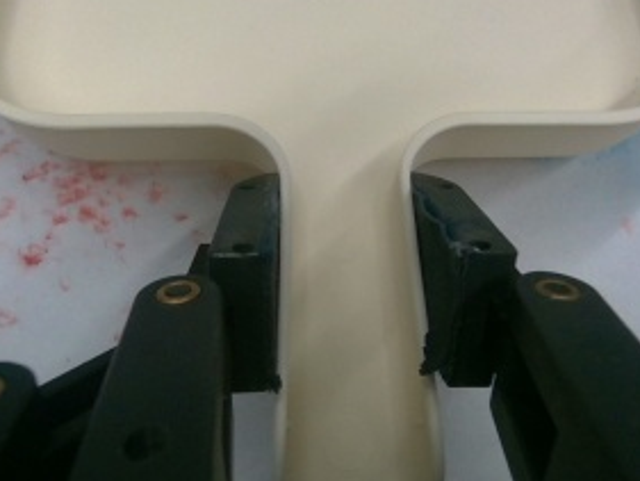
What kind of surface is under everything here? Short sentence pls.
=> It's a white surface with red marks on the left.
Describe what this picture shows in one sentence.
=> A black two-fingered gripper straddles the narrow part of a cream-coloured, raised-edge object that widens out at the top of the frame.
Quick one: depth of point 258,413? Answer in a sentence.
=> The camera depth at point 258,413 is 10.8 cm.
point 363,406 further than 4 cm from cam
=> Yes
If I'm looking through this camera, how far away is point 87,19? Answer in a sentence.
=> From the lens, point 87,19 is about 12.5 cm away.
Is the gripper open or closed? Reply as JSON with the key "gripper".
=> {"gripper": "open"}
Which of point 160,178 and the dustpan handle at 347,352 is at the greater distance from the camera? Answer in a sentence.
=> Out of point 160,178 and the dustpan handle at 347,352, the one further from the camera is point 160,178.
